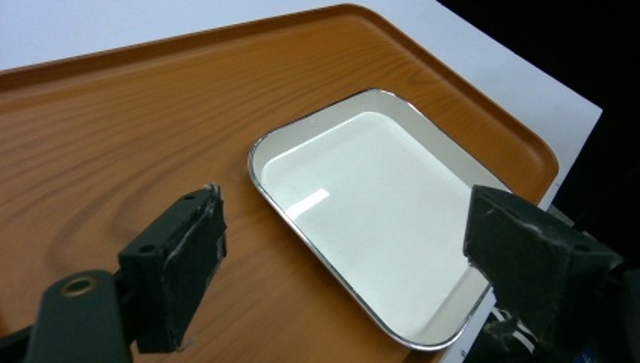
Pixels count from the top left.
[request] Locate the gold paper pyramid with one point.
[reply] There isn't a gold paper pyramid in this view.
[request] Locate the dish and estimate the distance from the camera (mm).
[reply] [370, 220], 212 millimeters
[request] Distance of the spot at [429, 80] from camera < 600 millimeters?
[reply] Yep
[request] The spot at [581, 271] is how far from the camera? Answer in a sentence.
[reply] That's 61 millimeters.
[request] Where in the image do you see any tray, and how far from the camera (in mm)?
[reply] [136, 129], 202 millimeters
